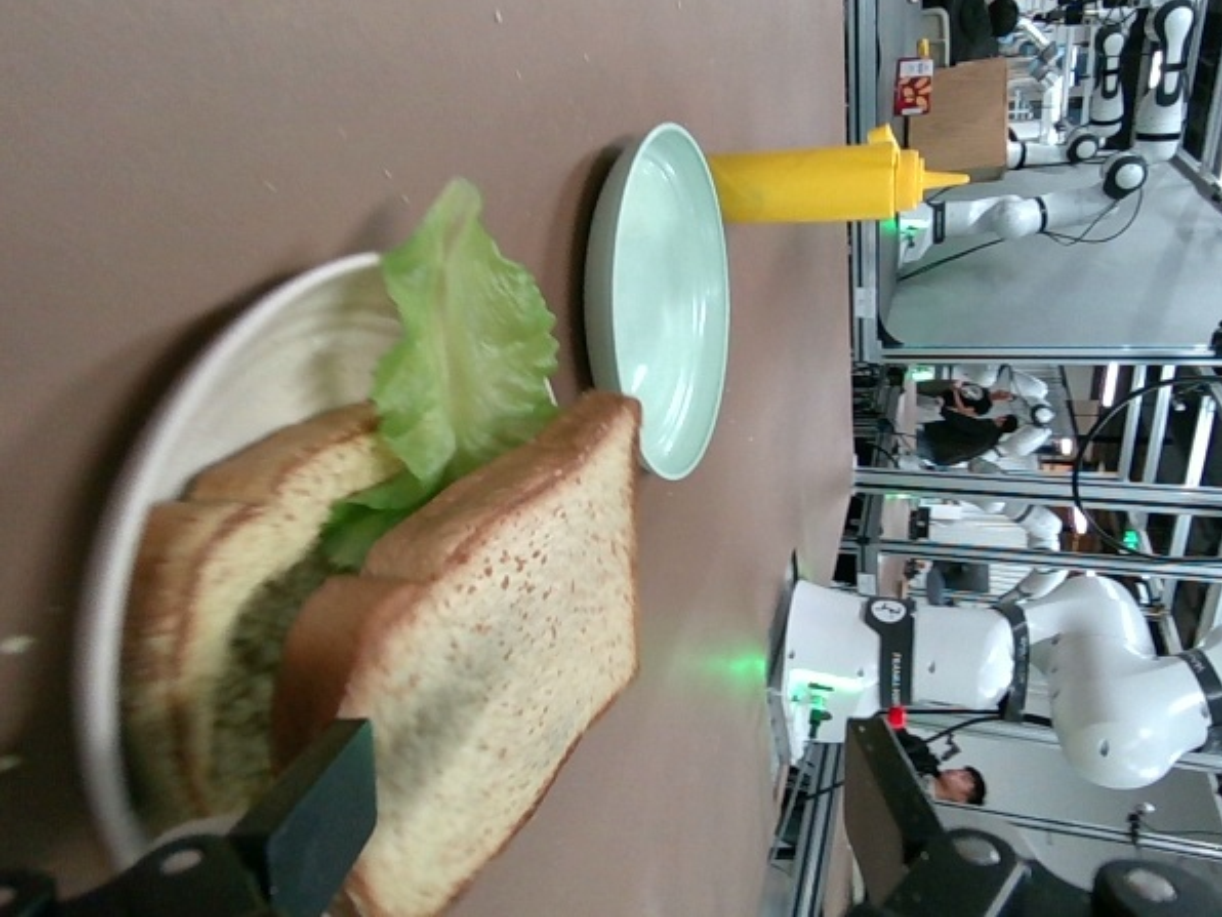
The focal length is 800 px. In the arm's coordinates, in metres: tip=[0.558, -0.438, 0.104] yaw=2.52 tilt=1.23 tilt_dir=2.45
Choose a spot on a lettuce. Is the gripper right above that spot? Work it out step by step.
Lettuce: pixel (456, 357)
Where the gripper would land: (425, 700)
Error right in the picture ≈ 0.061 m
Error up in the picture ≈ 0.074 m
Picture right, in the arm's axes = (cos(yaw), sin(yaw)) = (cos(2.52), sin(2.52)) = (-0.813, 0.582)
Picture up, in the arm's axes = (-sin(yaw), cos(yaw)) = (-0.582, -0.813)
Move = error right * picture right + error up * picture up = 0.061 * (-0.813, 0.582) + 0.074 * (-0.582, -0.813) = (-0.093, -0.025) m
Target = tip + move = (0.558, -0.438) + (-0.093, -0.025) = (0.465, -0.463) m
Distance to move = sqrt((-0.093)^2 + (-0.025)^2) = 0.096 m
Lined up (within 0.02 m)? 0.096 >= 0.02, so no
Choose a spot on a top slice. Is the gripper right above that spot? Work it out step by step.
Top slice: pixel (499, 663)
Where the gripper would land: (425, 700)
Error right in the picture ≈ 0.029 m
Error up in the picture ≈ -0.003 m
Picture right, in the arm's axes = (cos(yaw), sin(yaw)) = (cos(2.52), sin(2.52)) = (-0.813, 0.582)
Picture up, in the arm's axes = (-sin(yaw), cos(yaw)) = (-0.582, -0.813)
Move = error right * picture right + error up * picture up = 0.029 * (-0.813, 0.582) + (-0.003) * (-0.582, -0.813) = (-0.022, 0.019) m
Target = tip + move = (0.558, -0.438) + (-0.022, 0.019) = (0.536, -0.419) m
Distance to move = sqrt((-0.022)^2 + 0.019^2) = 0.029 m
Lined up (within 0.02 m)? 0.029 >= 0.02, so no
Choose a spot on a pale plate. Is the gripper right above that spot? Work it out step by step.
Pale plate: pixel (245, 380)
Where the gripper would land: (425, 700)
Error right in the picture ≈ 0.011 m (as if seen from straight overhead; perspective puts the point's pixel left of the landing spot)
Error up in the picture ≈ 0.072 m
Picture right, in the arm's axes = (cos(yaw), sin(yaw)) = (cos(2.52), sin(2.52)) = (-0.813, 0.582)
Picture up, in the arm's axes = (-sin(yaw), cos(yaw)) = (-0.582, -0.813)
Move = error right * picture right + error up * picture up = 0.011 * (-0.813, 0.582) + 0.072 * (-0.582, -0.813) = (-0.051, -0.052) m
Target = tip + move = (0.558, -0.438) + (-0.051, -0.052) = (0.507, -0.490) m
Distance to move = sqrt((-0.051)^2 + (-0.052)^2) = 0.073 m
Lined up (within 0.02 m)? 0.073 >= 0.02, so no
